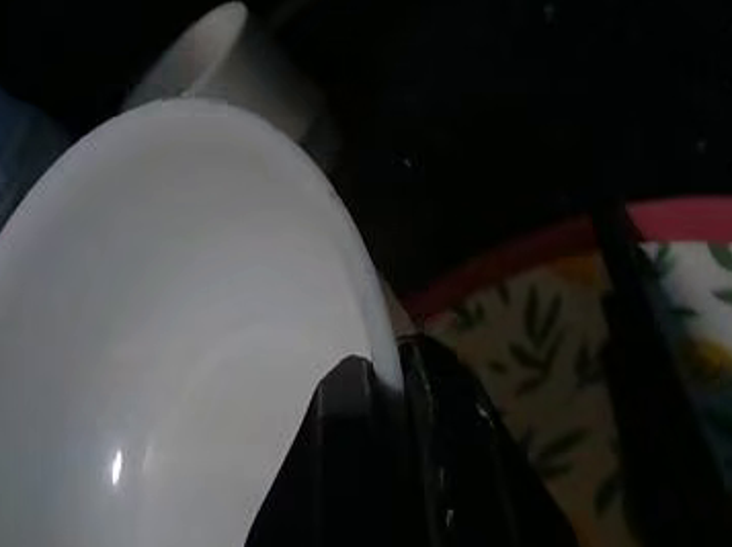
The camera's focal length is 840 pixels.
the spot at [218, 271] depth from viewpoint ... 6.4 inches
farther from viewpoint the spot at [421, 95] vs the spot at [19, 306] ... The spot at [421, 95]
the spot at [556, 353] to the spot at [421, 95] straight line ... 7.3 inches
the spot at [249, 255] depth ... 6.1 inches
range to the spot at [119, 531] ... 7.0 inches
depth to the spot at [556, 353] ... 7.8 inches
